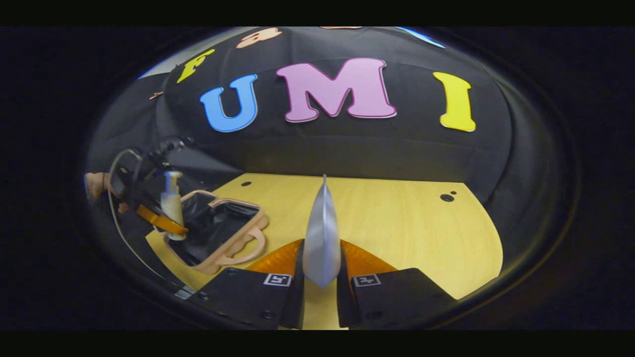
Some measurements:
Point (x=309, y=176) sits 68.5 cm from the camera.
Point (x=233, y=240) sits 28.1 cm from the camera.
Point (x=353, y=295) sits 5.6 cm from the camera.
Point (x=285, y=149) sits 61.1 cm from the camera.
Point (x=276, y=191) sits 60.4 cm from the camera.
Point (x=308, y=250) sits 10.9 cm from the camera.
